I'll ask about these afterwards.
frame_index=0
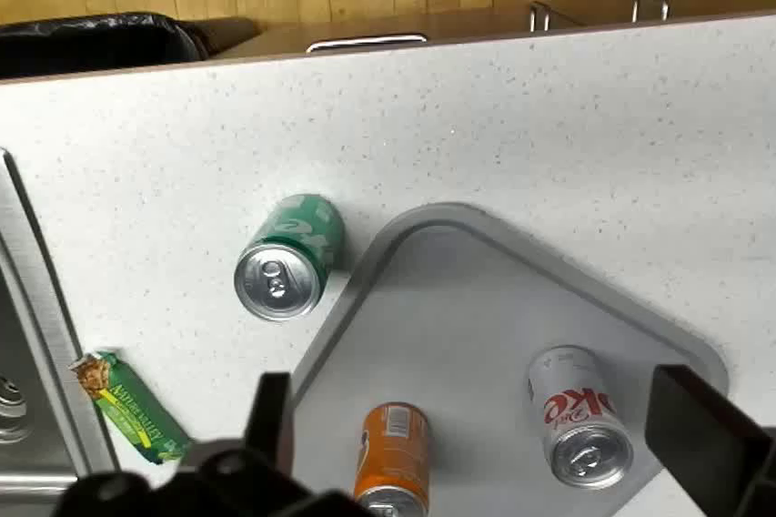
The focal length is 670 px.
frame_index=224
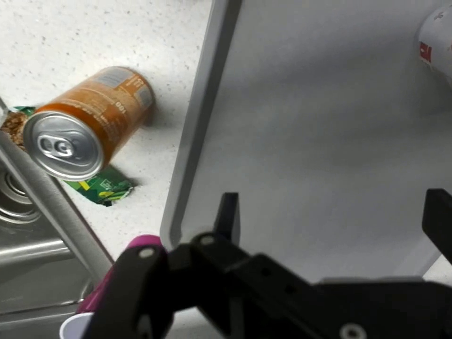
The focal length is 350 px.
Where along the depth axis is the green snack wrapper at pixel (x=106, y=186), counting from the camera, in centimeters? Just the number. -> 34.2
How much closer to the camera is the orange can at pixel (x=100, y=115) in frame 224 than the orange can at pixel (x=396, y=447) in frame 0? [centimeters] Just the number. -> 29.3
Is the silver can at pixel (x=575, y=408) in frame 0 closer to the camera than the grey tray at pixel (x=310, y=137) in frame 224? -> No.
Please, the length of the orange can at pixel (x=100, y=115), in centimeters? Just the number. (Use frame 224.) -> 10.9
